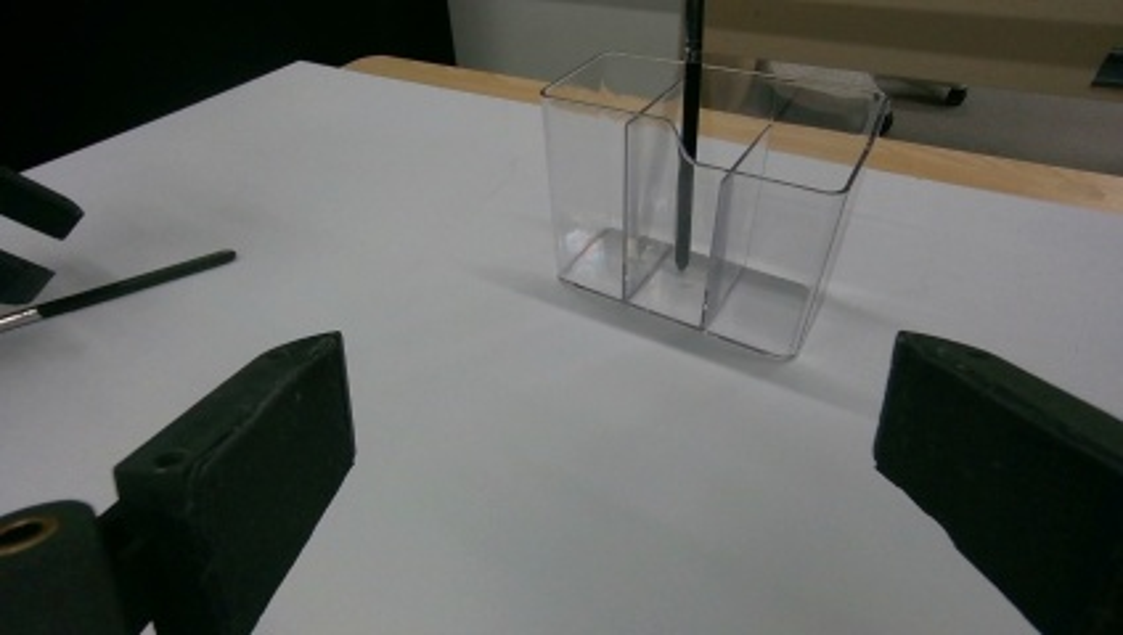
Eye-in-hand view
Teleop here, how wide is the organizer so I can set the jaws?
Roughly 12.6 cm.
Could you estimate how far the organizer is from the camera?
Roughly 25.0 cm.
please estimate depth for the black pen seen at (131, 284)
Roughly 32.5 cm.
